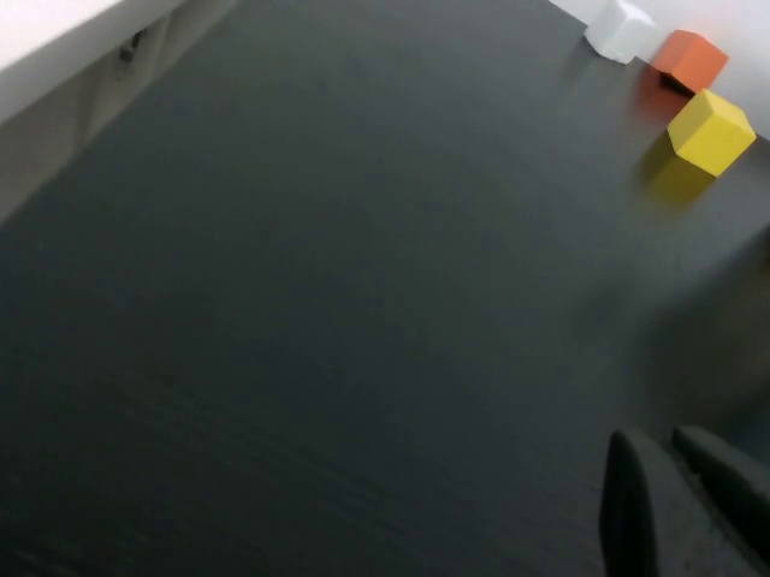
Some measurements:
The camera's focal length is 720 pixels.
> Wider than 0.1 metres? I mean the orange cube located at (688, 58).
nope
